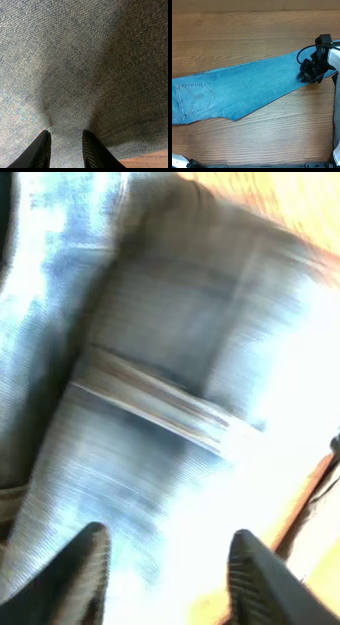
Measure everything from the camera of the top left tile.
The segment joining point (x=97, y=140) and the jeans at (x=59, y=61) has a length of 4.4 cm.
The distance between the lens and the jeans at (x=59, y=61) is 7.5 cm.
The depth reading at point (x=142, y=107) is 8.0 cm.
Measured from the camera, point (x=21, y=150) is 14.2 cm away.
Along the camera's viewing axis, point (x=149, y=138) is 9.2 cm out.
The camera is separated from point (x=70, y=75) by 7.8 cm.
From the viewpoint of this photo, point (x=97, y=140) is 7.8 cm away.
